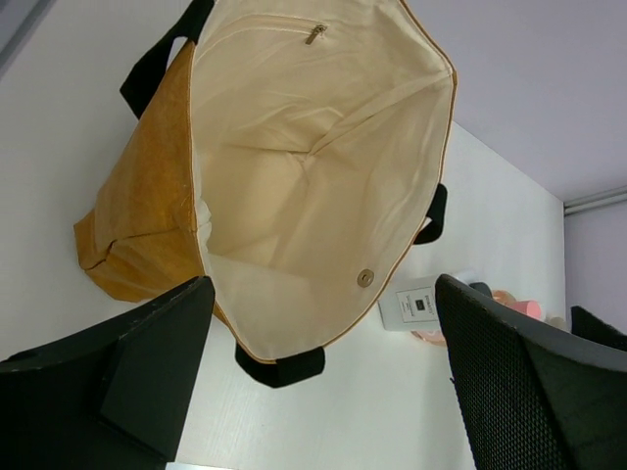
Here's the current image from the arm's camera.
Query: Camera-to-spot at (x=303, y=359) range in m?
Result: 0.248 m
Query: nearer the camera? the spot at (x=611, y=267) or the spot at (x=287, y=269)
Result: the spot at (x=287, y=269)
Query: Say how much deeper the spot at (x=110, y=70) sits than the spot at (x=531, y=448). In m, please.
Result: 0.388 m
